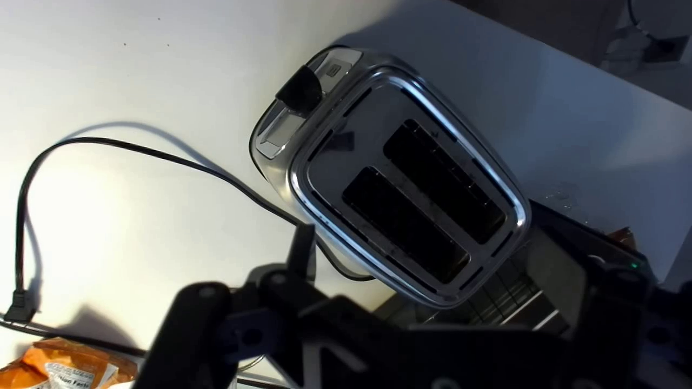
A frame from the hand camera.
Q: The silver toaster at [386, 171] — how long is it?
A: roughly 0.254 m
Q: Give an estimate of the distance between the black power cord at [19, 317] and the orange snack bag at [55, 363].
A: roughly 0.070 m
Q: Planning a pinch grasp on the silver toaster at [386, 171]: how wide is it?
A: roughly 0.149 m
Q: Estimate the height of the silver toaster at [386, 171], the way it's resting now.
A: roughly 0.177 m
